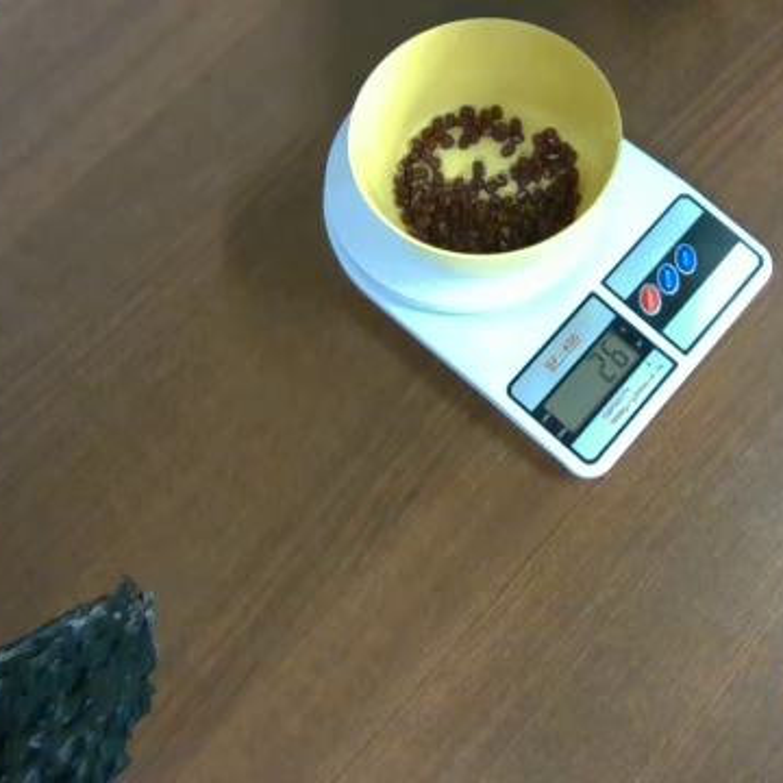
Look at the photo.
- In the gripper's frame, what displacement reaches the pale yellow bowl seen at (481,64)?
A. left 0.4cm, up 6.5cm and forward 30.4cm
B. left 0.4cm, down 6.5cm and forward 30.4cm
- A. left 0.4cm, up 6.5cm and forward 30.4cm
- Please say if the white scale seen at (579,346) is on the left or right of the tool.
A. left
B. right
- B. right
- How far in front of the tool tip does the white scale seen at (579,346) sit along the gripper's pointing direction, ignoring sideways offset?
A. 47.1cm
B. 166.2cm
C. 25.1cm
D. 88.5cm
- C. 25.1cm
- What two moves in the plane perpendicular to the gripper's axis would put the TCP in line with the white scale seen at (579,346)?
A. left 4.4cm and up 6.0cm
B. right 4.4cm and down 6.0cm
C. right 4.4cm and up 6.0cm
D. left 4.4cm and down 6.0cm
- B. right 4.4cm and down 6.0cm
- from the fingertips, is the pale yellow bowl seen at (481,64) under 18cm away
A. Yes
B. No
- B. No
